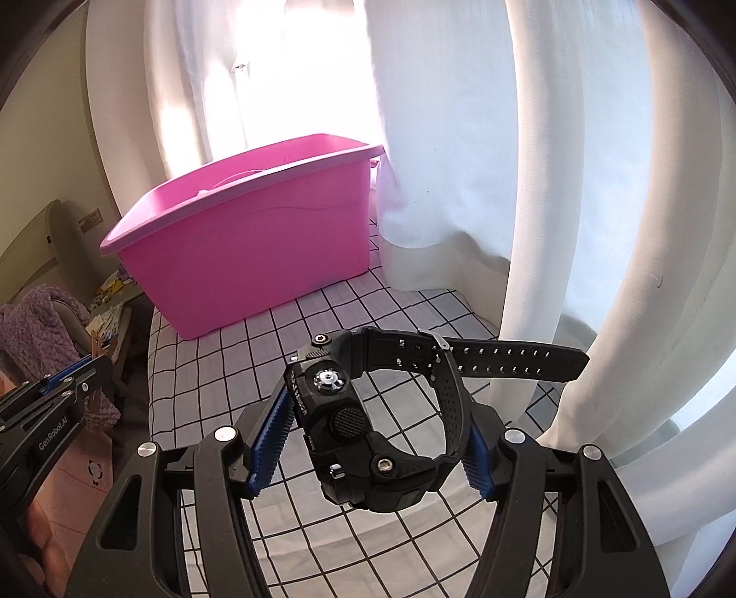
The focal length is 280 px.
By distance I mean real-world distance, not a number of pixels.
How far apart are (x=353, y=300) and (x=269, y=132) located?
54.3 centimetres

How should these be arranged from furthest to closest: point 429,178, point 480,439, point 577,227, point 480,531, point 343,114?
point 343,114, point 429,178, point 480,531, point 577,227, point 480,439

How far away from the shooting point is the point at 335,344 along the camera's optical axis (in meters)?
0.097

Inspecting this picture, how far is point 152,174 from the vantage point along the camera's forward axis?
0.531 metres

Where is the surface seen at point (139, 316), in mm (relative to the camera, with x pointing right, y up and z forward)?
(-1174, -15, 1088)

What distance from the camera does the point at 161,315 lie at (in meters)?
0.377

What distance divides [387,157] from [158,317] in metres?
0.423

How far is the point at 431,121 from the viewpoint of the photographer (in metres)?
0.238

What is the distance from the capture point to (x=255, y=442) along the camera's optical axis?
0.074 m

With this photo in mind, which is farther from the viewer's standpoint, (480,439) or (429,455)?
(429,455)

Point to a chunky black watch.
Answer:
[368,428]

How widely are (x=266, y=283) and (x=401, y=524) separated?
303 millimetres

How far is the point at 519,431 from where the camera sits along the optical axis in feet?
0.243

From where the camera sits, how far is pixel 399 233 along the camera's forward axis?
0.332 m

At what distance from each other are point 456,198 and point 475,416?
28.0cm

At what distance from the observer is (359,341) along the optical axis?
10.8 centimetres

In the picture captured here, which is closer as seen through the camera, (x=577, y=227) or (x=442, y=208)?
(x=577, y=227)

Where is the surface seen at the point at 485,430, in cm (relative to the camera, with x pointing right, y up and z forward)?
(3.6, -3.7, 7.8)
